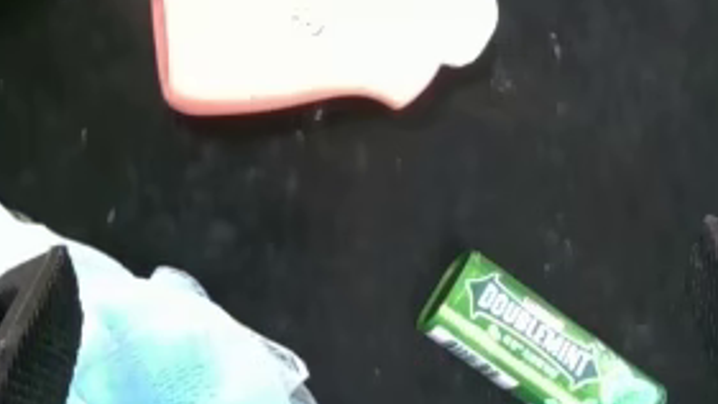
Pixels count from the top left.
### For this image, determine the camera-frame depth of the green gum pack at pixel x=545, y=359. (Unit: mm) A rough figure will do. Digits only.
258

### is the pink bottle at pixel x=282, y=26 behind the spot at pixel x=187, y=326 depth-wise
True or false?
true

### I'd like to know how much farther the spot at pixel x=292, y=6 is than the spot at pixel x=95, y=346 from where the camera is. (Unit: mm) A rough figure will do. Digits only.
118

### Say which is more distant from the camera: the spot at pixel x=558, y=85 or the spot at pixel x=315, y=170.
spot at pixel x=558, y=85

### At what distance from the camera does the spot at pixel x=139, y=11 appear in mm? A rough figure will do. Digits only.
272

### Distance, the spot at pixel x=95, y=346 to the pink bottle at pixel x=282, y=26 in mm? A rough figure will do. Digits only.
141

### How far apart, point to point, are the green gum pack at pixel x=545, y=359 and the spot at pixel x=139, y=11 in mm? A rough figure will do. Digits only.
171

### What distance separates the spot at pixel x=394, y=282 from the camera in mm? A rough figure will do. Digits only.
268

